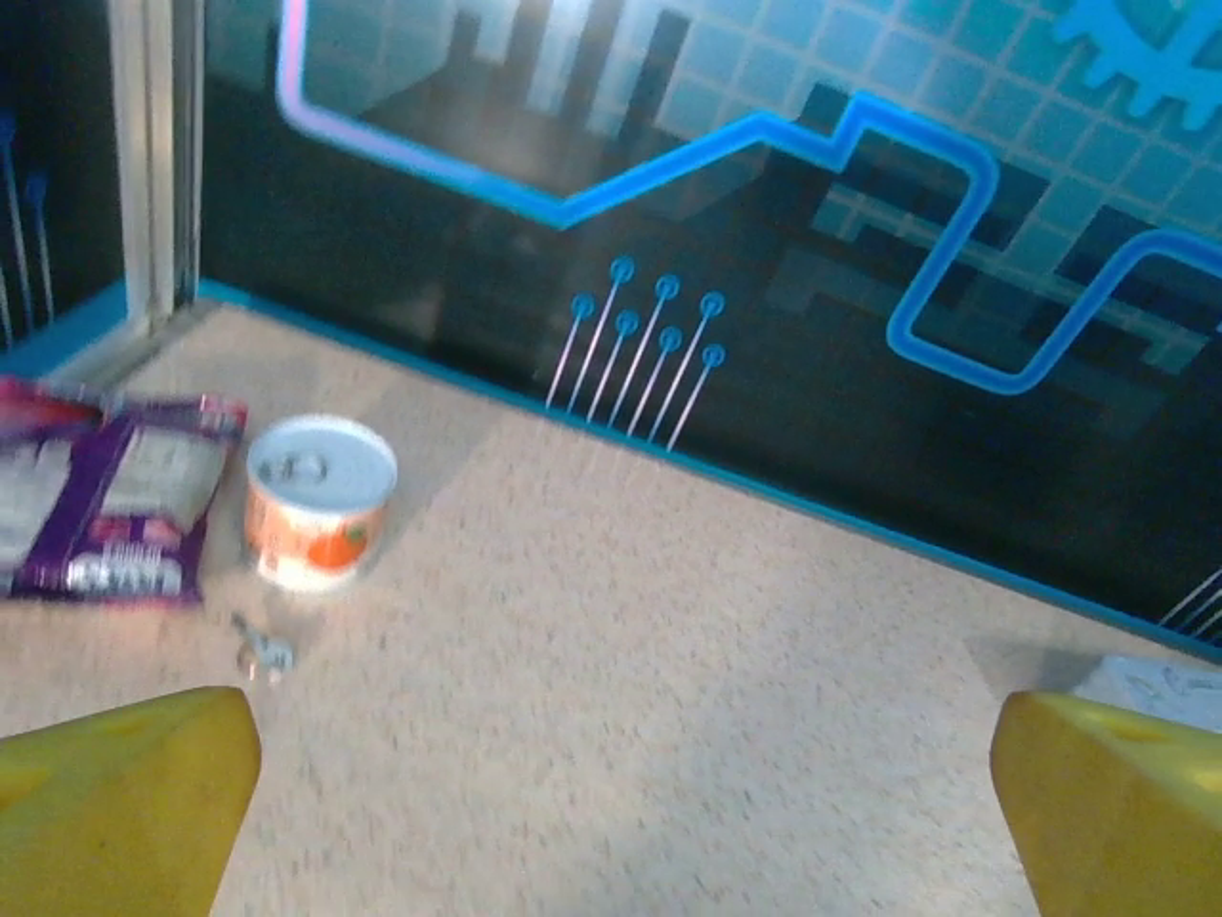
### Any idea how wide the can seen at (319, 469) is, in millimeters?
68 millimeters

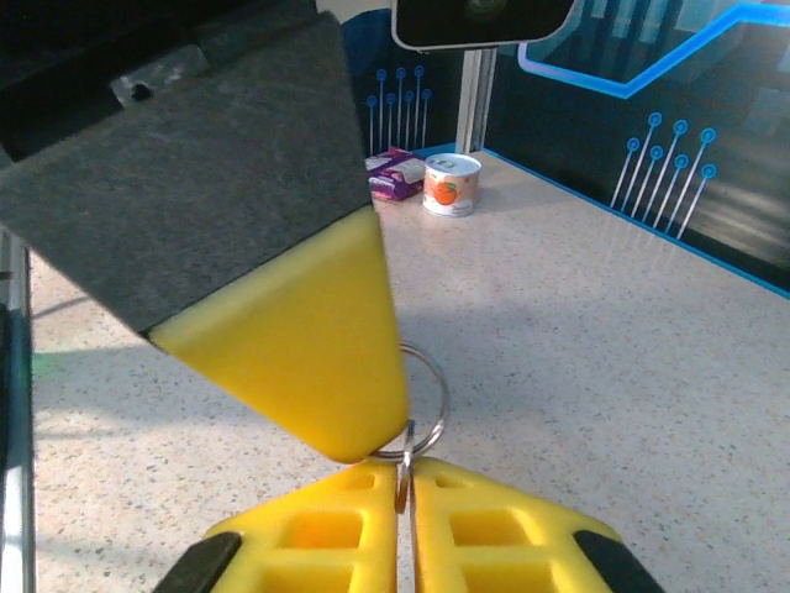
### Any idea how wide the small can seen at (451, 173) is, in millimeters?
72 millimeters

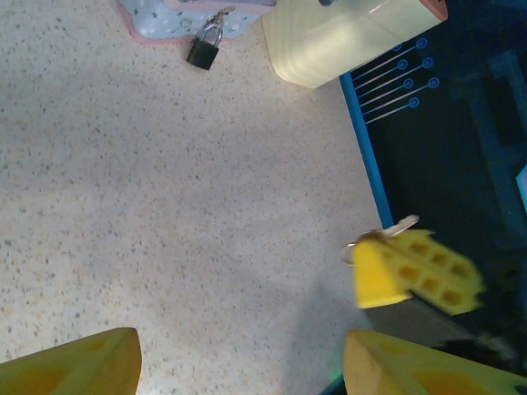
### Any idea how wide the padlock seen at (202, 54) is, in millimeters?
26 millimeters

